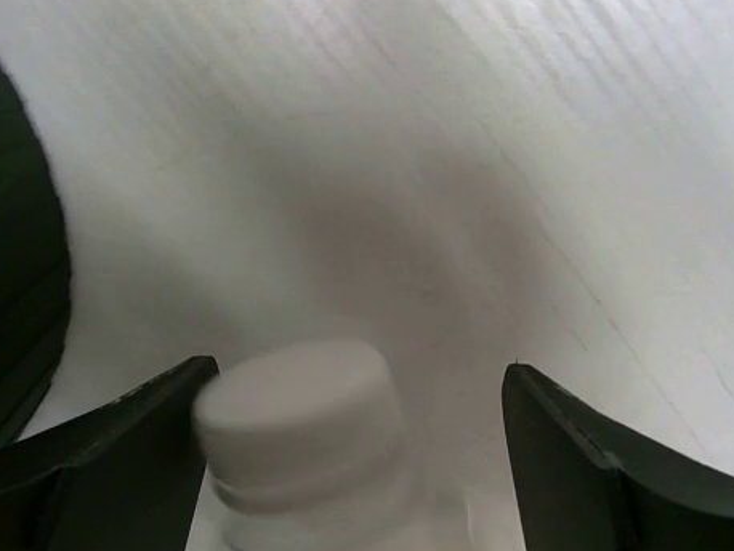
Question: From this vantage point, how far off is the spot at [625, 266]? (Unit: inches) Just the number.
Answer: 5.6

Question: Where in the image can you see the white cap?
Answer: [297, 436]

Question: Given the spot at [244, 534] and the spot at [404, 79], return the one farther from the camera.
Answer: spot at [244, 534]

